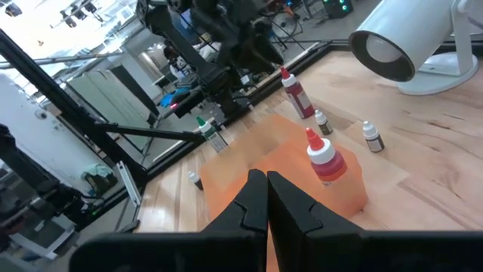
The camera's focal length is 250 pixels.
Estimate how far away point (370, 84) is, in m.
0.489
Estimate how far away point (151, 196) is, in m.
0.691
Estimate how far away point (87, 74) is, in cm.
404.8
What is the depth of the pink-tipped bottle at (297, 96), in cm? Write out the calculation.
True size ≈ 12.0 cm
Edges: (281, 66), (308, 116)
Size in pixels = √((308 - 281)² + (116 - 66)²) = 57 px
Distance = focal length × true size / size in pixels = 250 × 12.0 / 57 = 52.6 cm
